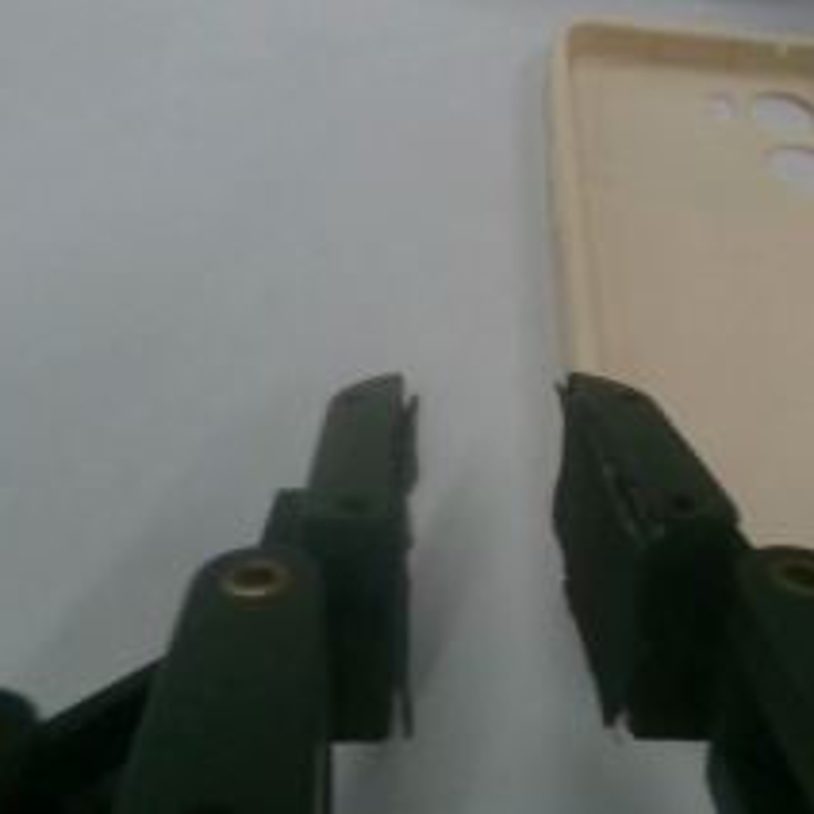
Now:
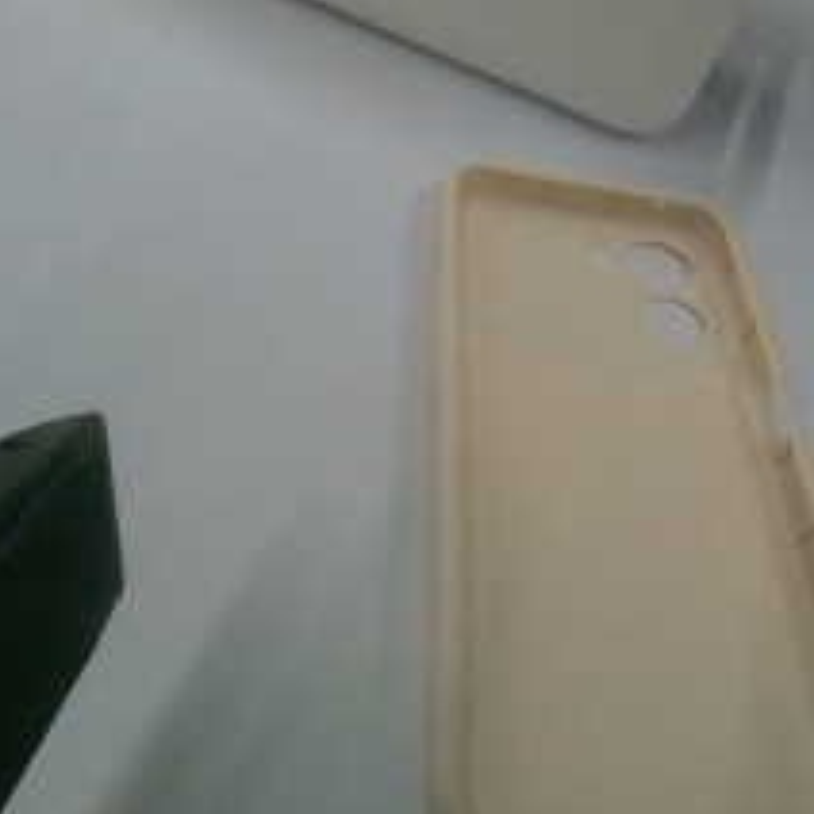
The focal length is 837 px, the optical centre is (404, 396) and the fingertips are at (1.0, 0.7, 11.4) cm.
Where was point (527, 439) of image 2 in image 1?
[658, 285]
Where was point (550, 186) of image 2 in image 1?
[664, 40]
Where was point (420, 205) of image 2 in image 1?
[527, 71]
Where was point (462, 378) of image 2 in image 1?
[586, 228]
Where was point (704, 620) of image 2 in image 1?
out of view
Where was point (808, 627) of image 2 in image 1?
out of view
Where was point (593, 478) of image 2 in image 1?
[730, 320]
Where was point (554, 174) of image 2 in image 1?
[668, 26]
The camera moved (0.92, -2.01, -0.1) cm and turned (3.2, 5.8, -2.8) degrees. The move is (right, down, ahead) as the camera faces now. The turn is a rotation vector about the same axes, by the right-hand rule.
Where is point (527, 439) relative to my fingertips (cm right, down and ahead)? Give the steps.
Match in image 1: (658, 285)
Lens distortion: small
Corrected for the turn = (658, 285) rotated by (-3.2, -5.8, 2.8) degrees = (571, 345)
Shift in y = 345 - 439 = -94 px
Pixels from centre = 345 - 396 = -51 px
Depth = (focal length * move down - pixels from centre * move ahead) / shift = (837 * (-2.01) - (-51) * (-0.1)) / (-94) = (-1682.37 - 5.1) / (-94) = -1687.47 / (-94) = 18.0 cm
Right of the camera = (x - centre x) * depth / focal length = (527 - 404) * 18.0 / 837 = 2.6 cm
Down from the camera = (y - centre y) * depth / focal length = (439 - 396) * 18.0 / 837 = 0.9 cm
Offset = (right, down, depth) - fingertips = (2.6, 0.9, 18.0) - (1.0, 0.7, 11.4) = (1.6, 0.2, 6.6) cm
Between the fingers? no
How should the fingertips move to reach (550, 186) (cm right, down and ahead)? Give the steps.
Match in image 1: (664, 40)
Lens distortion: small
Corrected for the turn = (664, 40) rotated by (-3.2, -5.8, 2.8) degrees = (584, 113)
Shift in y = 113 - 186 = -73 px
Pixels from centre = 113 - 396 = -283 px
Depth = (focal length * move down - pixels from centre * move ahead) / shift = (837 * (-2.01) - (-283) * (-0.1)) / (-73) = (-1682.37 - 28.3) / (-73) = -1710.67 / (-73) = 23.4 cm
Right of the camera = (x - centre x) * depth / focal length = (550 - 404) * 23.4 / 837 = 4.1 cm
Down from the camera = (y - centre y) * depth / focal length = (186 - 396) * 23.4 / 837 = -5.9 cm
Offset = (right, down, depth) - fingertips = (4.1, -5.9, 23.4) - (1.0, 0.7, 11.4) = (3.1, -6.6, 12.0) cm
Between the fingers? no
